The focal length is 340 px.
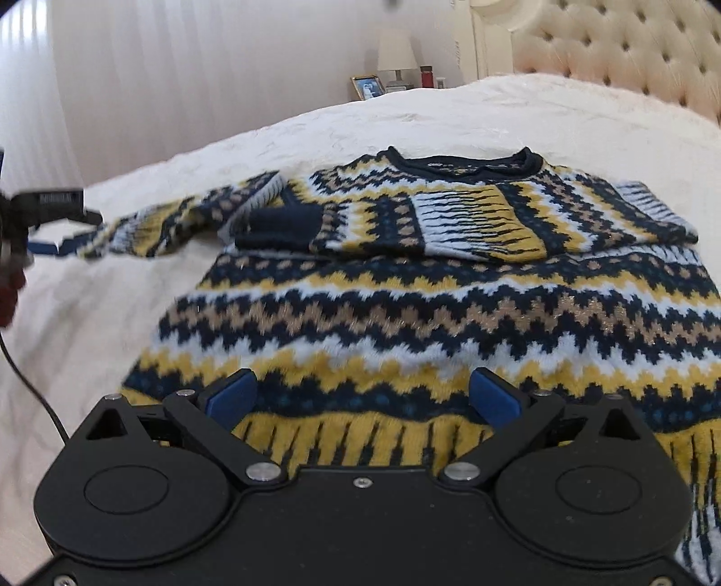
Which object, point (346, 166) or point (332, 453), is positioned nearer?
point (332, 453)

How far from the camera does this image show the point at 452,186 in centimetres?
29.9

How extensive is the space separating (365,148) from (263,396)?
0.38 metres

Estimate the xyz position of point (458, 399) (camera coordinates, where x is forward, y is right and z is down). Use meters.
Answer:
(0.141, 0.039, 0.044)

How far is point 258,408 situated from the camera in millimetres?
144

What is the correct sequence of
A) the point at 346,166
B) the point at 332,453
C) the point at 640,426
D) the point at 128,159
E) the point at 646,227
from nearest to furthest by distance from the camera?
the point at 640,426 < the point at 332,453 < the point at 646,227 < the point at 346,166 < the point at 128,159

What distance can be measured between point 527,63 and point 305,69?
3.144ft

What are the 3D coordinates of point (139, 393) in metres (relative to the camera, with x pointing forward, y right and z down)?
(0.140, -0.119, 0.049)

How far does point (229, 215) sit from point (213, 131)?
3.964 feet

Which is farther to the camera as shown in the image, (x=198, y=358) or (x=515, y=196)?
(x=515, y=196)

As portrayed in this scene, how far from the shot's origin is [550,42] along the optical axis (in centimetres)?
82.1

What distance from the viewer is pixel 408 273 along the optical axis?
20.4 cm

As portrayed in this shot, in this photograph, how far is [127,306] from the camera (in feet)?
0.69

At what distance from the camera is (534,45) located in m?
0.88

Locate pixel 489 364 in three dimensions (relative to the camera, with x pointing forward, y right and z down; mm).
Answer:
(148, 56, 30)

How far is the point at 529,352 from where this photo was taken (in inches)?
5.71

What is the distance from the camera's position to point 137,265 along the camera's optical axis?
0.860ft

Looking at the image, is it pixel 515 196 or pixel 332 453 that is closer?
pixel 332 453

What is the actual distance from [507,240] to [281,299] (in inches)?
6.25

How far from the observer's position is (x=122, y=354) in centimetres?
17.0

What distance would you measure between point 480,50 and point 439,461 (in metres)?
1.53

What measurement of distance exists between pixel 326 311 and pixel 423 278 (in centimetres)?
6.1

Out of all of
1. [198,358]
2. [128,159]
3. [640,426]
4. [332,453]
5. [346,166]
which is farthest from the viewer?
[128,159]
